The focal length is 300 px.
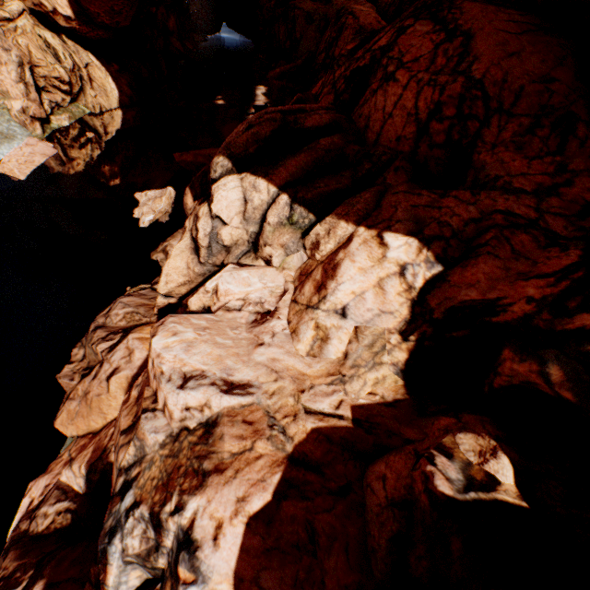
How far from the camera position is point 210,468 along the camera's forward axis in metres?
3.46

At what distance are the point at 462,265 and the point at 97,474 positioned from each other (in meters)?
8.35

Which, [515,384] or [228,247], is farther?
[228,247]

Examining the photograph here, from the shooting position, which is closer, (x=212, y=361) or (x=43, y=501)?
(x=212, y=361)

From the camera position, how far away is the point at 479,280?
4.77m

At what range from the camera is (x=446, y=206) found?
18.9 feet

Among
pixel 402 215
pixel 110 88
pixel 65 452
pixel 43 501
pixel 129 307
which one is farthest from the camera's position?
pixel 110 88

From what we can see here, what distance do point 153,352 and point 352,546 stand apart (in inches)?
152

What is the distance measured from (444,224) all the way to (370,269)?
5.32ft

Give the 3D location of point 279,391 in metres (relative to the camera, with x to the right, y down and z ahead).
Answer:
(-0.24, 1.53, 4.68)

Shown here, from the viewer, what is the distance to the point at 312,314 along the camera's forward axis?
5676 millimetres

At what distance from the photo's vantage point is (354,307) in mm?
5449

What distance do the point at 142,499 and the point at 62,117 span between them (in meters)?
24.0

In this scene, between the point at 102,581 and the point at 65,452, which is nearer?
the point at 102,581

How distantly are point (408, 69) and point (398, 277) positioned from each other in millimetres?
5258

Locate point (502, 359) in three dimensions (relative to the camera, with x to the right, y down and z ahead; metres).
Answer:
(2.73, 0.84, 3.88)

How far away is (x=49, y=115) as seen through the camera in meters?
18.1

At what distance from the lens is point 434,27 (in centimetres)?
696

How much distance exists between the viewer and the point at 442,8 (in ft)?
23.2

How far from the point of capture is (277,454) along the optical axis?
12.1 ft

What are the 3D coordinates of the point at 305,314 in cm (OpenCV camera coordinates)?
(21, 39, 582)

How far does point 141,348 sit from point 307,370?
16.1 ft

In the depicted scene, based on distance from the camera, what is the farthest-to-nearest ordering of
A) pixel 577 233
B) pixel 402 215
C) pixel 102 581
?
pixel 402 215 → pixel 577 233 → pixel 102 581
